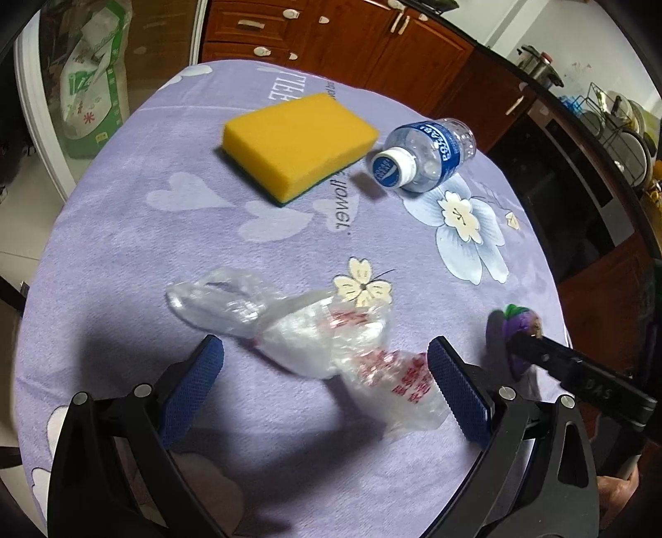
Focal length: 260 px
(1) quick q: the spot at <320, 287> farther from cam than the spot at <292, 427>?
Solution: Yes
(2) Which is farther from the spot the photo was taken from, the crumpled plastic bag @ <322, 343> or the spot at <485, 221>? Answer in a sentence.
Solution: Given the crumpled plastic bag @ <322, 343> and the spot at <485, 221>, the farther one from the lens is the spot at <485, 221>.
(3) Can you tell if the spot at <152, 376> is closer to the camera than the spot at <379, 431>?
Solution: Yes
(4) Quick one: depth of the spot at <355, 464> in meters? Answer in a sentence.
Solution: The range from the camera to the spot at <355, 464> is 0.106 metres.
(5) Let me know the depth of the spot at <295, 234>. [meters] Answer in a sentence.
Solution: Along the camera's viewing axis, the spot at <295, 234> is 0.159 metres out.
(6) how far between the crumpled plastic bag @ <322, 343> and the spot at <292, 427>
[meters] Answer in a sentence.
Solution: The straight-line distance between the crumpled plastic bag @ <322, 343> and the spot at <292, 427> is 0.050 metres.
